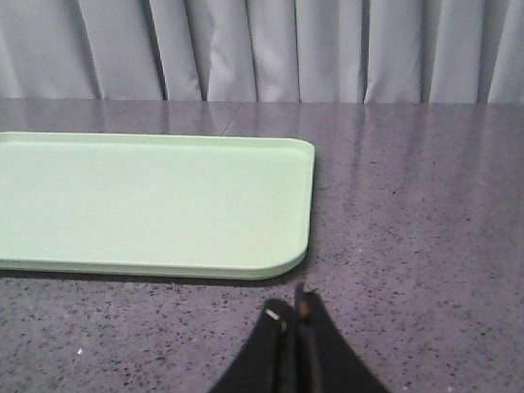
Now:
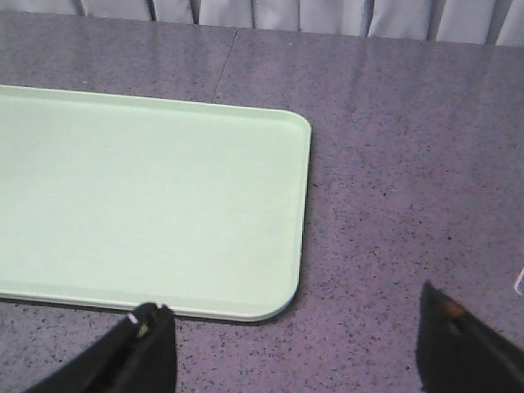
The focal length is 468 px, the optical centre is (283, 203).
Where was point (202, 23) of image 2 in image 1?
[210, 100]
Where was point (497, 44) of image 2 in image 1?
[489, 102]
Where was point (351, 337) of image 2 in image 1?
[370, 293]
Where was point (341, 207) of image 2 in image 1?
[350, 202]
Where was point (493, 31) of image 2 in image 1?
[482, 91]
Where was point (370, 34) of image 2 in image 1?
[366, 100]
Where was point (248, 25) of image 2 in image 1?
[252, 99]
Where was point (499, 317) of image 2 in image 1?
out of view
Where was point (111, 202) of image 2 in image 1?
[112, 203]
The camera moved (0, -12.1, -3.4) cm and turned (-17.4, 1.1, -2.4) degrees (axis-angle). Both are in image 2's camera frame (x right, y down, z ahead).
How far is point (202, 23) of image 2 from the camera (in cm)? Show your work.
Same point in image 1: (210, 100)
Lens distortion: small
With the camera's turn undone = (210, 100) rotated by (17.4, -1.1, 2.4) degrees = (199, -70)
Parallax in y = -70 − 23 = -93 px
Pixels from centre = -70 − 203 = -273 px
Depth = (focal length × move down − pixels from centre × move ahead) / parallax = (468 × (-12.1) − (-273) × (-3.4)) / (-93) = (-5662.8 − 928.2) / (-93) = -6591 / (-93) = 70.9 cm
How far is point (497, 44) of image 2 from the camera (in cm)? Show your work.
Same point in image 1: (489, 102)
Lens distortion: small
With the camera's turn undone = (489, 102) rotated by (17.4, -1.1, 2.4) degrees = (510, -51)
Parallax in y = -51 − 44 = -95 px
Pixels from centre = -51 − 203 = -254 px
Depth = (focal length × move down − pixels from centre × move ahead) / parallax = (468 × (-12.1) − (-254) × (-3.4)) / (-95) = (-5662.8 − 863.6) / (-95) = -6526.4 / (-95) = 68.7 cm
